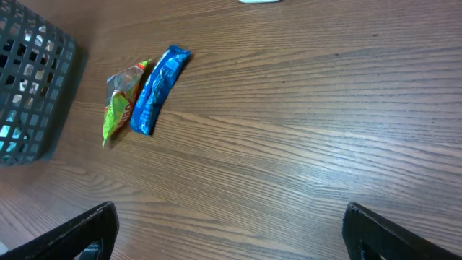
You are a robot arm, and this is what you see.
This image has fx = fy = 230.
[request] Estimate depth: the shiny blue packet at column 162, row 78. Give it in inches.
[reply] Seen from the camera, the shiny blue packet at column 162, row 78 lies at a depth of 18 inches.
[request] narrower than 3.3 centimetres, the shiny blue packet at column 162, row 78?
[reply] Nope
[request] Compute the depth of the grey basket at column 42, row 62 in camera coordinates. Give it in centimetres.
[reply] The grey basket at column 42, row 62 appears at a camera distance of 54 centimetres.
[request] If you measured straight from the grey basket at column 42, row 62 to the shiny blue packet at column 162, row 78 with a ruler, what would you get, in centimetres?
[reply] Measured in 3D, the distance from the grey basket at column 42, row 62 to the shiny blue packet at column 162, row 78 is 32 centimetres.
